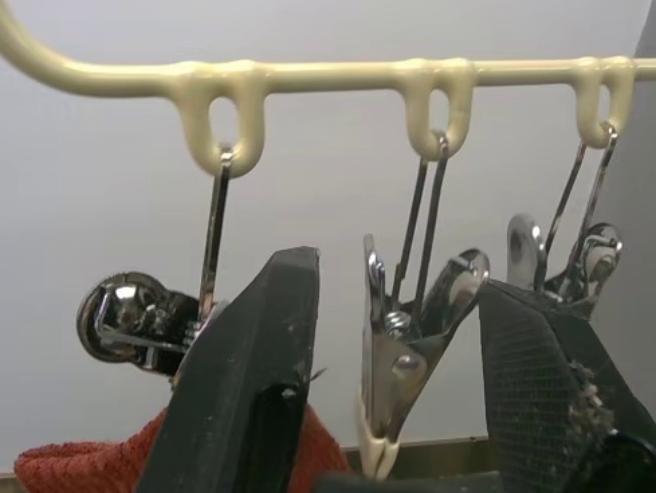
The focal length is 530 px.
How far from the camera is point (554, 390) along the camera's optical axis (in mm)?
70

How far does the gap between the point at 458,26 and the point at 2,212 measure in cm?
52.3

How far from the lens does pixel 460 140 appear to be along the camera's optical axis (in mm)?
146

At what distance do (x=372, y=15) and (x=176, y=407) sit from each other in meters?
0.538

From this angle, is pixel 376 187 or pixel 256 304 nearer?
pixel 256 304

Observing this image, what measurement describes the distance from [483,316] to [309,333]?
4.4 centimetres

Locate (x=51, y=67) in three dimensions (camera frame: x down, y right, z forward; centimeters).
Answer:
(-3.4, -5.2, 10.3)

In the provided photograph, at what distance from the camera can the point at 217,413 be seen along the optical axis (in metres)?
0.062

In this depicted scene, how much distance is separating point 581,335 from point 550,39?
1.928ft

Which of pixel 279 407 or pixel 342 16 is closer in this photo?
pixel 279 407

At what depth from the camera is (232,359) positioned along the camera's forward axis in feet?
0.228

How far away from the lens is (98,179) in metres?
0.578

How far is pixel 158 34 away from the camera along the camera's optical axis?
515mm

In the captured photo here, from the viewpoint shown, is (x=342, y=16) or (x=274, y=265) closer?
(x=274, y=265)

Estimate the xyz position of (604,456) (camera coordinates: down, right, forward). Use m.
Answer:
(0.025, 0.033, 0.061)

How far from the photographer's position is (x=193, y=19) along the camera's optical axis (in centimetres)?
51.3

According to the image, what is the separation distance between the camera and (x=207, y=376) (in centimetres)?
6.7
